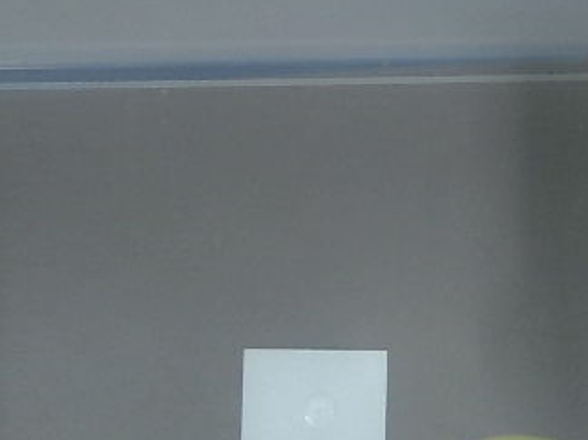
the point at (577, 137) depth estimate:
26.5 centimeters
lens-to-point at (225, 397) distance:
26.4 centimeters
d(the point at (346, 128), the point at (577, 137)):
7.4 centimeters
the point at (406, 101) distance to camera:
26.4 centimeters
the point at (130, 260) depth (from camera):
26.4 centimeters
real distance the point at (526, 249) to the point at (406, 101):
6.0 centimeters
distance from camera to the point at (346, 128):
26.4 centimeters
